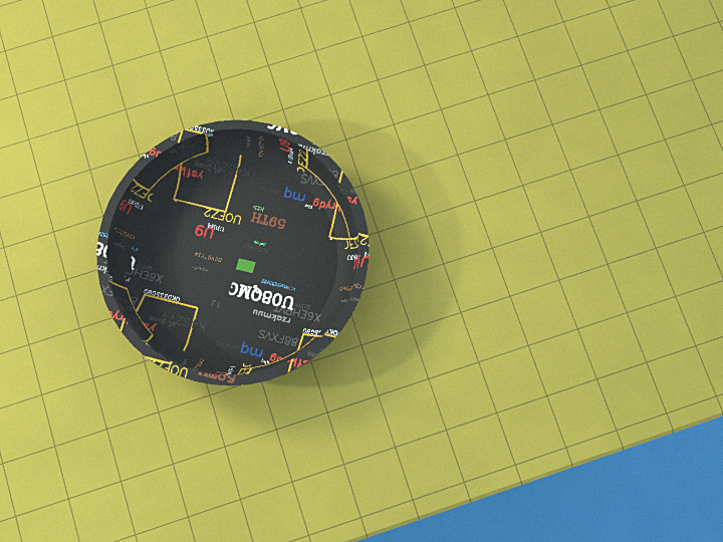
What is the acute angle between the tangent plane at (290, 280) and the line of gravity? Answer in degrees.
90°
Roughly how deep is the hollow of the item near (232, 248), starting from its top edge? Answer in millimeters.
23 mm
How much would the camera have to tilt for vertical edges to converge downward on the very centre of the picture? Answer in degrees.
12°
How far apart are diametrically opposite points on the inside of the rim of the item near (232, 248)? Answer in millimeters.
129 mm
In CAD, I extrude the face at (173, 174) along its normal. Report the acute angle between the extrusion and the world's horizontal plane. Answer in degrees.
43°
